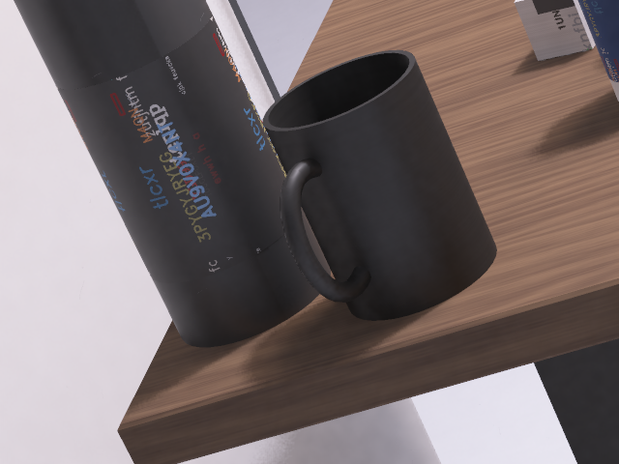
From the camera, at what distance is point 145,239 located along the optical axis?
3.718 ft

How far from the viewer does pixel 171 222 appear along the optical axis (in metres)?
1.12

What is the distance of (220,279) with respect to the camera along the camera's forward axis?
44.39 inches

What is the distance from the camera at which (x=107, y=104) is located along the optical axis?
109.5 centimetres

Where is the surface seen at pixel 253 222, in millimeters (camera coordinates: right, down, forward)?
(-28, -5, 1123)

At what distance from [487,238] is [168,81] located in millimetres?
177

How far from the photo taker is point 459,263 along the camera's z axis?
107.9 centimetres

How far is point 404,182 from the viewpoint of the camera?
1058 millimetres

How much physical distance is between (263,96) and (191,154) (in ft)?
2.49

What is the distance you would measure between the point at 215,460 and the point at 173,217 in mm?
463

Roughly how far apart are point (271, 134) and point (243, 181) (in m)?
0.05

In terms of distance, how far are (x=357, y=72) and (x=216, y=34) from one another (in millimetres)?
74

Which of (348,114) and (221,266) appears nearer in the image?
(348,114)

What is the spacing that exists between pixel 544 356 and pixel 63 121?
53.2 centimetres

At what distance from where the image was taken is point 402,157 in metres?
1.05

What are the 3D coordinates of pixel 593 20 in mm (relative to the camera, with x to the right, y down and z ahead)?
(154, -114, 1192)

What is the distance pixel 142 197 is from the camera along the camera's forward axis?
111.7 centimetres

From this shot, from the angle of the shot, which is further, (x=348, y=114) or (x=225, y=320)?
(x=225, y=320)

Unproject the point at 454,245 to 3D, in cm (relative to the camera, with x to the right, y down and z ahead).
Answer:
(7.1, 0.6, 107.6)

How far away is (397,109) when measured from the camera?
41.36 inches
